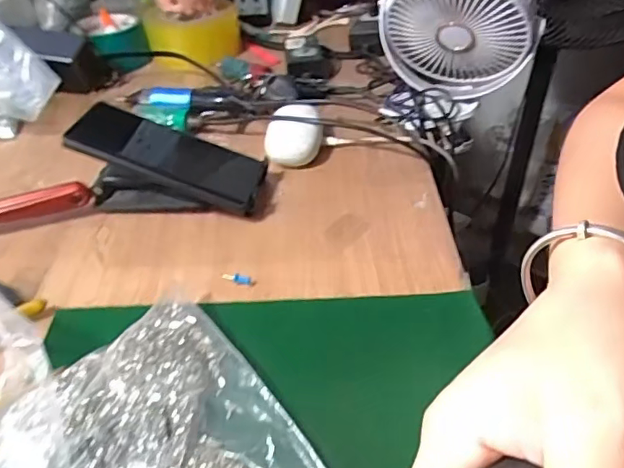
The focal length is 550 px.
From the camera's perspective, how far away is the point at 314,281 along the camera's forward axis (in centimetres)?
42.4

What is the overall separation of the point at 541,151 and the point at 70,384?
122.8 centimetres

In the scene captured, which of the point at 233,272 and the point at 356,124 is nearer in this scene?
the point at 233,272

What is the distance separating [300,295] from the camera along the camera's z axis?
1.356ft

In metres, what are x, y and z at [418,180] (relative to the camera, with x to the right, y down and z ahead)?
(0.102, -0.051, 0.522)

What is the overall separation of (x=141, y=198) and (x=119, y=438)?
0.826ft

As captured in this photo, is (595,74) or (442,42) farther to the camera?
(595,74)

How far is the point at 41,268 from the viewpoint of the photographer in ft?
1.474

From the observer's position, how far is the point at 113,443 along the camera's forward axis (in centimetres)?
29.9

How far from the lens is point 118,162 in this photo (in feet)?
1.508

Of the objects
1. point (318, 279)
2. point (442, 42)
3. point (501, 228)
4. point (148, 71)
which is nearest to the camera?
point (318, 279)

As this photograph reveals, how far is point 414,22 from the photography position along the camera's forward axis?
56.2 centimetres

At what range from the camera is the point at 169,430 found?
12.32 inches

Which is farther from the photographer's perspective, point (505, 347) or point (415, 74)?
point (415, 74)

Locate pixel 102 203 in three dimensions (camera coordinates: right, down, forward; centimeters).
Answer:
(-19.4, -2.9, 50.9)

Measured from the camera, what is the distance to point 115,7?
0.833 m

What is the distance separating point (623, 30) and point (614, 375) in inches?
36.55

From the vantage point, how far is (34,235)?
48.5 cm

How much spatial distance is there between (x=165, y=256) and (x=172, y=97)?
24.5cm

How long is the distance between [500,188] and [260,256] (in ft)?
3.508

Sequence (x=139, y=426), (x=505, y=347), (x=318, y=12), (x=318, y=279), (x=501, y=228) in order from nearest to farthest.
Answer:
1. (x=505, y=347)
2. (x=139, y=426)
3. (x=318, y=279)
4. (x=318, y=12)
5. (x=501, y=228)

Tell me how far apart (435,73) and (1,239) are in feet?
1.561

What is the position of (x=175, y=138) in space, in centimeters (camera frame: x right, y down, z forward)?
(-12.4, -8.7, 49.7)
